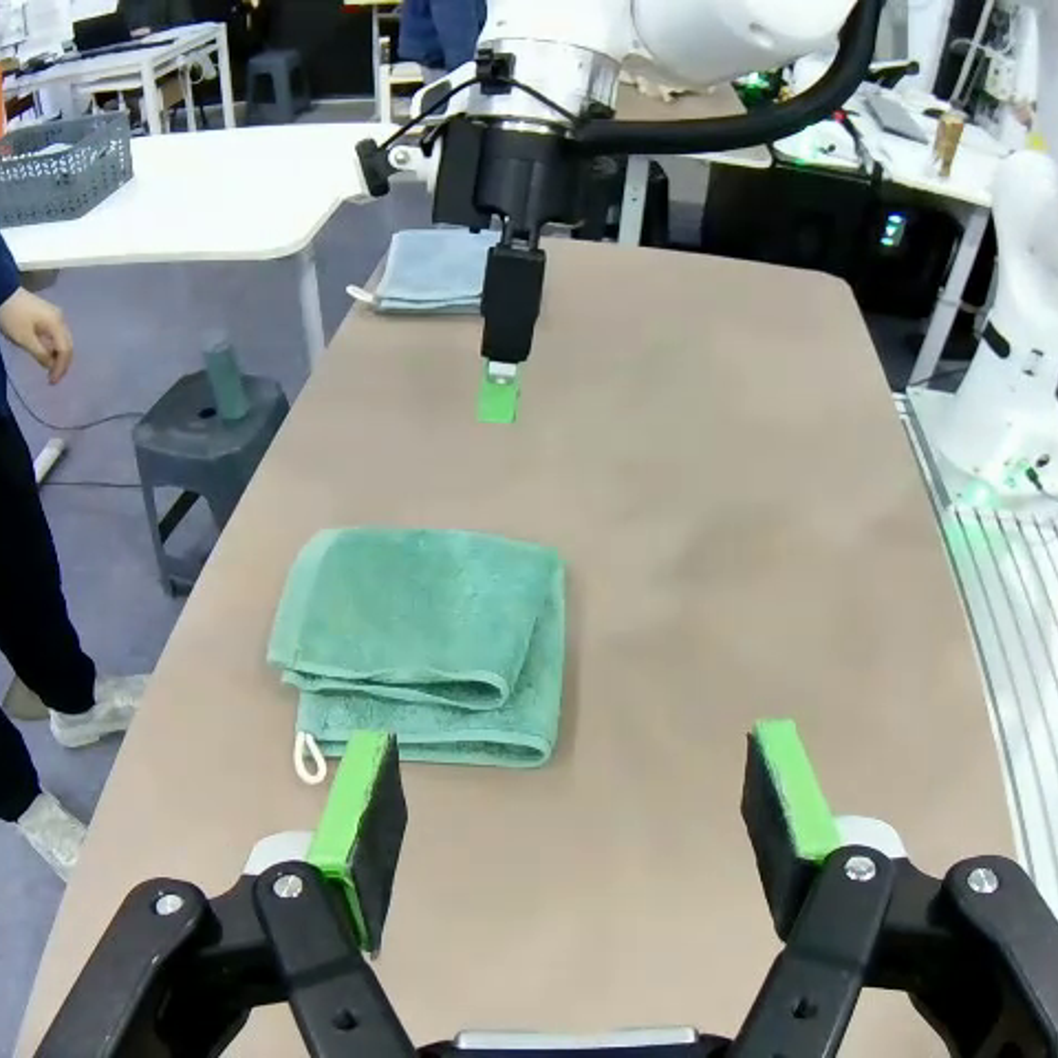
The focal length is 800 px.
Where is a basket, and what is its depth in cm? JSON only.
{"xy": [54, 166], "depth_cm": 100.8}
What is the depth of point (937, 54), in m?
2.552
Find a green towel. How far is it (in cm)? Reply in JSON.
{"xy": [426, 673], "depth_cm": 50.1}
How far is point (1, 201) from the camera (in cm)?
103.0
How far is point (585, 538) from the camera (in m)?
0.622
